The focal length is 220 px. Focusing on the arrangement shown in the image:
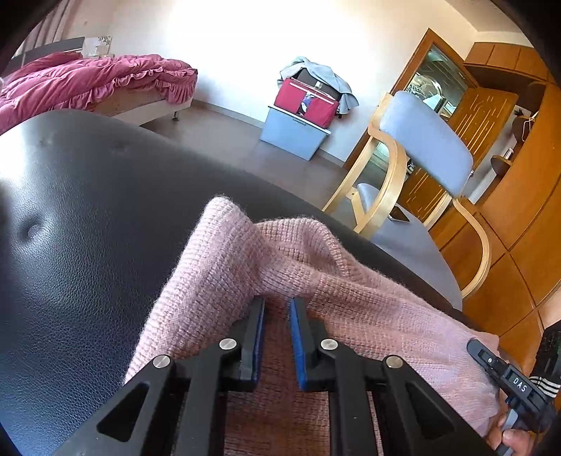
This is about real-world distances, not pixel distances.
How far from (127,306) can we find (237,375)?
0.247 ft

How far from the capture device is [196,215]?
0.161 metres

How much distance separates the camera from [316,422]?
82mm

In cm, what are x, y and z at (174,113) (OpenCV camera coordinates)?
(-86.6, -112.2, 144.1)

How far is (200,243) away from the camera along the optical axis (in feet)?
0.354

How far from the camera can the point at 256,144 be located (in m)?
1.665

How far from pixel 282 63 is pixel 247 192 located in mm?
2126

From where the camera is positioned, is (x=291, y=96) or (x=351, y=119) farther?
(x=351, y=119)

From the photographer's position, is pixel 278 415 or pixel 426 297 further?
pixel 426 297

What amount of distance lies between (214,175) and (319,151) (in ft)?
7.043

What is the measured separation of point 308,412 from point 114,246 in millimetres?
151

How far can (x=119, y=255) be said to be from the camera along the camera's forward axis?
0.109m

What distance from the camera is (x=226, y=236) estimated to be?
0.113 meters

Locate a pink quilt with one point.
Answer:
[88,80]

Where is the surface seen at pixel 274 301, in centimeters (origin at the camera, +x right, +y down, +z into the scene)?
(-0.1, 3.1, 11.5)

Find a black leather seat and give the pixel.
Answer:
[88,228]

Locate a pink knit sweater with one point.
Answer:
(351, 280)

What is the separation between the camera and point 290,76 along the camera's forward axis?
1.384m

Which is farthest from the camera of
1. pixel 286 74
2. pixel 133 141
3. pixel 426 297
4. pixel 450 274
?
pixel 286 74

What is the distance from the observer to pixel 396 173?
382mm
